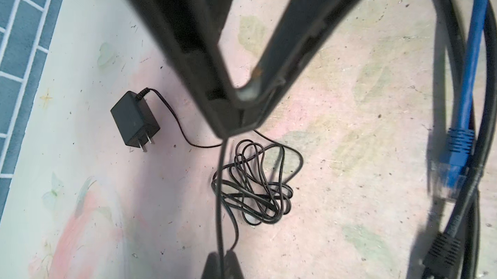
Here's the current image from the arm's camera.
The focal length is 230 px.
[request] Set the gripper width for the adapter: how wide is it? Roughly is fine. Tell me briefly.
[reply] Just about 40 millimetres.
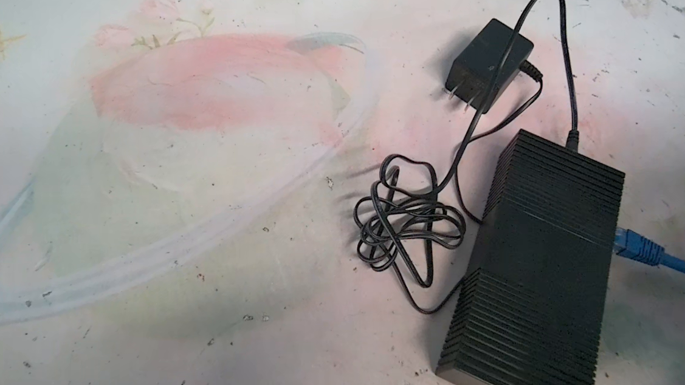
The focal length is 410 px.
[request] Set the gripper width for the black plug located at x=471, y=71: how wide is it? Roughly is fine. Tell me briefly.
[reply] Just about 35 millimetres.
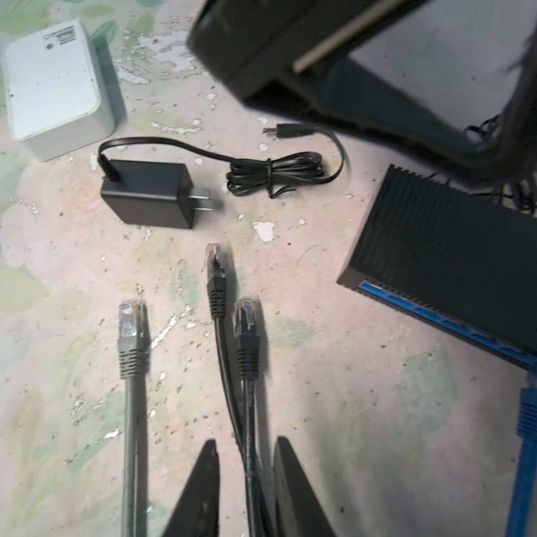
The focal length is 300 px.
[request] Set the gripper width for the plug located at x=149, y=193: how wide is it? Roughly is fine. Tell me briefly.
[reply] Just about 39 millimetres.
